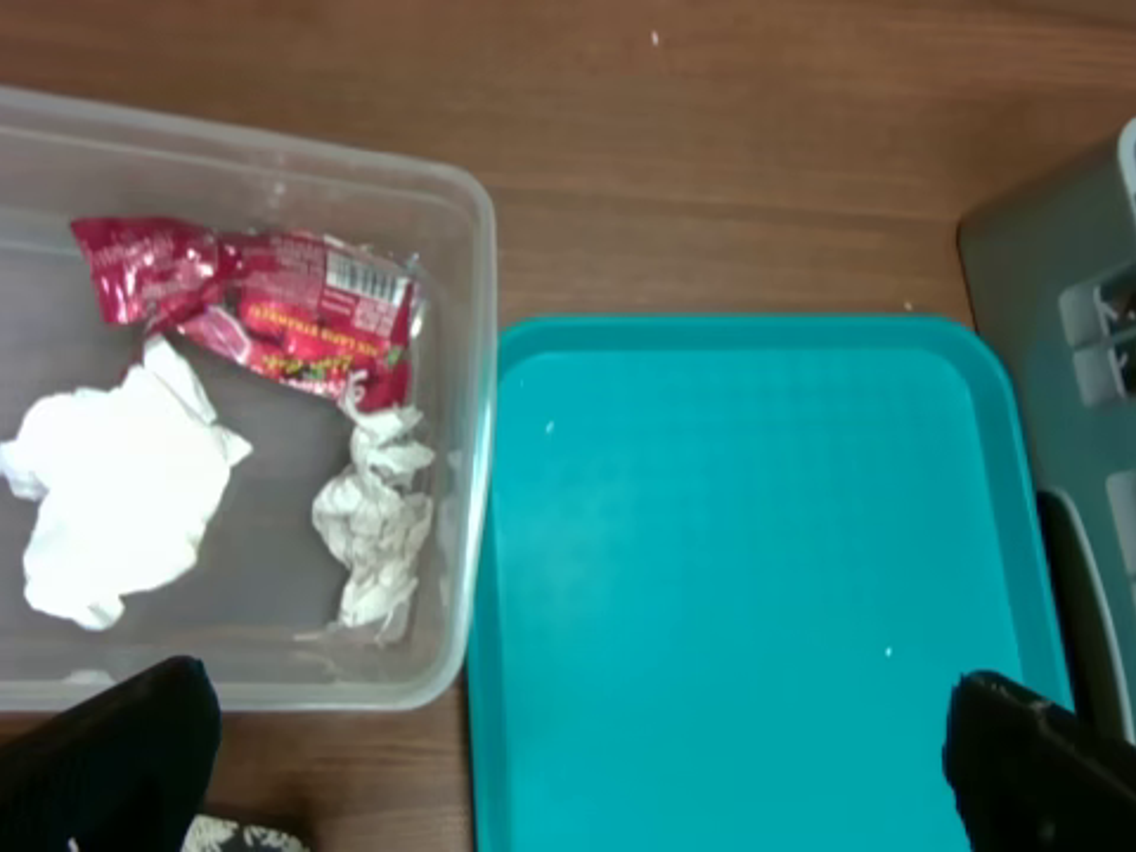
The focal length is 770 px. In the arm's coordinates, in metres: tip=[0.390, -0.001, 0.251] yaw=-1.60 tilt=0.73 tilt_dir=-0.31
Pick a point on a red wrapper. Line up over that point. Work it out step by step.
Red wrapper: pixel (285, 299)
Spot straight below the gripper: (462, 646)
Offset right in the image ~ -0.074 m
Offset up in the image ~ 0.140 m
Image right, in the arm's axes = (cos(yaw), sin(yaw)) = (cos(-1.60), sin(-1.60)) = (-0.029, -1.000)
Image up, in the arm's axes = (-sin(yaw), cos(yaw)) = (1.000, -0.029)
Move = offset right * image right + offset up * image up = -0.074 * (-0.029, -1.000) + 0.140 * (1.000, -0.029) = (0.142, 0.070) m
New position = tip + move = (0.390, -0.001) + (0.142, 0.070) = (0.532, 0.069) m
Distance to move = sqrt(0.142**2 + 0.070**2) = 0.158 m
Already lined up (within 0.02 m)? 0.158 >= 0.02, so no
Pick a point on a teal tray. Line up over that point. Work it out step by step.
Teal tray: pixel (763, 559)
Spot straight below the gripper: (462, 646)
Offset right in the image ~ 0.156 m
Offset up in the image ~ 0.037 m
Image right, in the arm's axes = (cos(yaw), sin(yaw)) = (cos(-1.60), sin(-1.60)) = (-0.029, -1.000)
Image up, in the arm's axes = (-sin(yaw), cos(yaw)) = (1.000, -0.029)
Move = offset right * image right + offset up * image up = 0.156 * (-0.029, -1.000) + 0.037 * (1.000, -0.029) = (0.032, -0.157) m
New position = tip + move = (0.390, -0.001) + (0.032, -0.157) = (0.422, -0.158) m
Distance to move = sqrt(0.032**2 + (-0.157)**2) = 0.160 m
Already lined up (within 0.02 m)? 0.160 >= 0.02, so no
